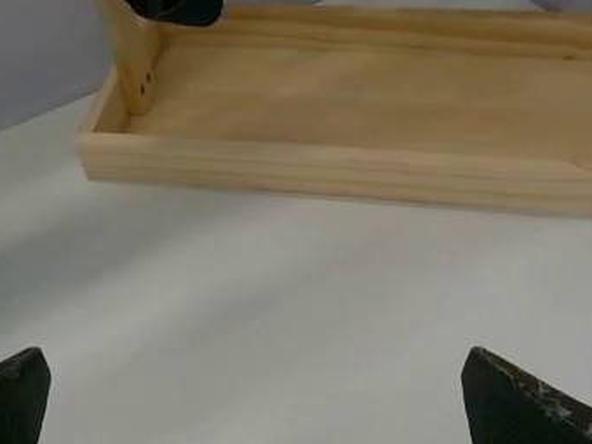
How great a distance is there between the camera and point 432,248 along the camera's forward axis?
593 mm

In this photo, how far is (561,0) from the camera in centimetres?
82.8

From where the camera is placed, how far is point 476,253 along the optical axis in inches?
23.08

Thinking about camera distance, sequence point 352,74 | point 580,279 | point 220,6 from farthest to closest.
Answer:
point 352,74 > point 580,279 > point 220,6

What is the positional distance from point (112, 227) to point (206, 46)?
276 millimetres

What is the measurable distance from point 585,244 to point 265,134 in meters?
0.316

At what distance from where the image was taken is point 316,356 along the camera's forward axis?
0.528m

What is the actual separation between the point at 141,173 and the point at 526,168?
0.347 meters

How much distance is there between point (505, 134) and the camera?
673 mm

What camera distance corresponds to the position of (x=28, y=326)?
1.842 feet

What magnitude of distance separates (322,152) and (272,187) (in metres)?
0.063

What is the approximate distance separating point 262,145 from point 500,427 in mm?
508

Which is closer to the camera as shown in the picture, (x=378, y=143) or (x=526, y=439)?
(x=526, y=439)

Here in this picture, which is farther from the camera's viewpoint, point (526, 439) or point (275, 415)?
point (275, 415)

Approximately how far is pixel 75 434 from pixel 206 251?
0.192 meters

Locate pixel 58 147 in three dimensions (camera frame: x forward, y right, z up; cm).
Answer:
(71.1, -24.9, 7.8)

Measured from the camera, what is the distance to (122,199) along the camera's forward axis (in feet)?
2.146

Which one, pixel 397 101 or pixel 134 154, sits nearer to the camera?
pixel 134 154

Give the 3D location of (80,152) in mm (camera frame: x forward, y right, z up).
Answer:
(646, -205, 66)

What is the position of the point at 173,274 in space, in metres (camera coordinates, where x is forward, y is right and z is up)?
(0.590, -0.107, -0.046)

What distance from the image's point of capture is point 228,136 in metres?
0.696

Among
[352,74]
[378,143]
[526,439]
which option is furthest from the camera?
[352,74]

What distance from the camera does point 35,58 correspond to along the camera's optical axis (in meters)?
0.789
